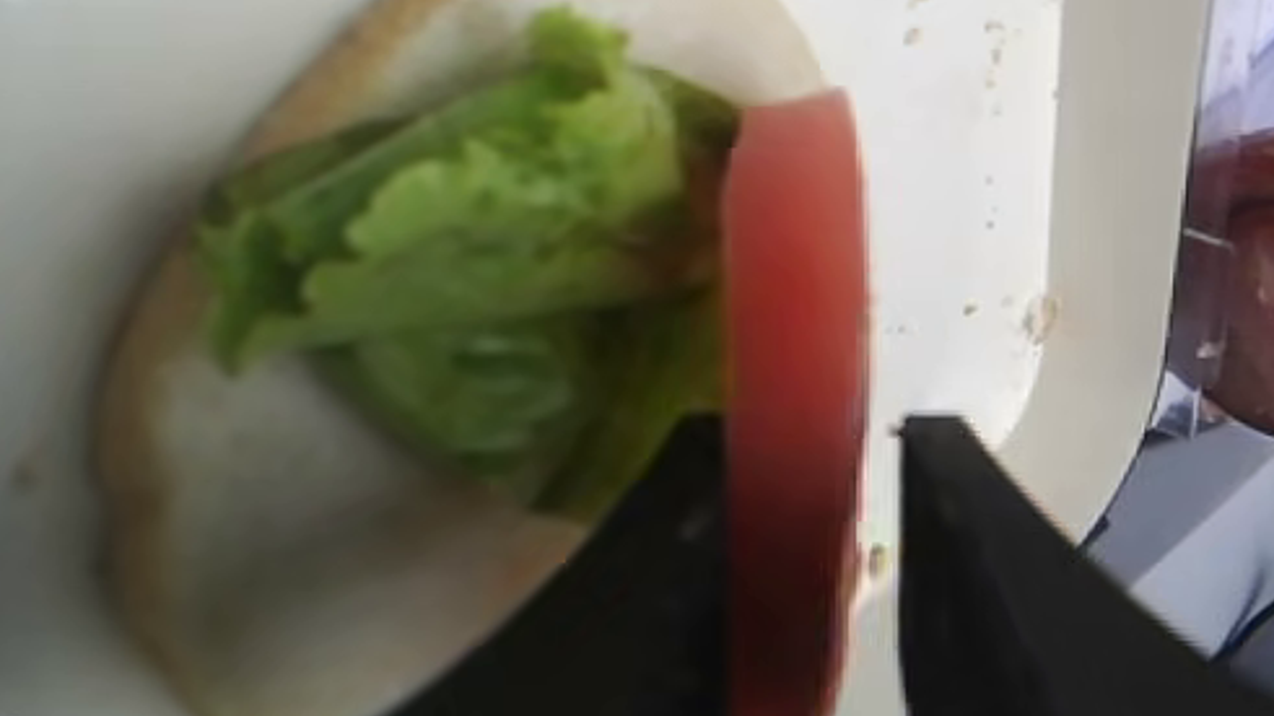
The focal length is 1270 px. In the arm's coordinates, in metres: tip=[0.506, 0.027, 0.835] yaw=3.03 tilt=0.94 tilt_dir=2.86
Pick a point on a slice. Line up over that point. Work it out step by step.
Slice: pixel (787, 455)
Spot straight below the gripper: (646, 415)
Offset right in the picture ~ -0.012 m (measured parallel to the ground, though from here the point appears right of the landing spot)
Offset up in the picture ~ 0.017 m (measured parallel to the ground, though from here the point appears below the landing spot)
Picture right, in the arm's axes = (cos(yaw), sin(yaw)) = (cos(3.03), sin(3.03)) = (-0.994, 0.111)
Picture up, in the arm's axes = (-sin(yaw), cos(yaw)) = (-0.111, -0.994)
Move = offset right * picture right + offset up * picture up = -0.012 * (-0.994, 0.111) + 0.017 * (-0.111, -0.994) = (0.010, -0.018) m
Target = tip + move = (0.506, 0.027) + (0.010, -0.018) = (0.516, 0.009) m
Distance to move = sqrt(0.010**2 + (-0.018)**2) = 0.021 m
Lined up already (within 0.02 m)? 0.021 >= 0.02, so no
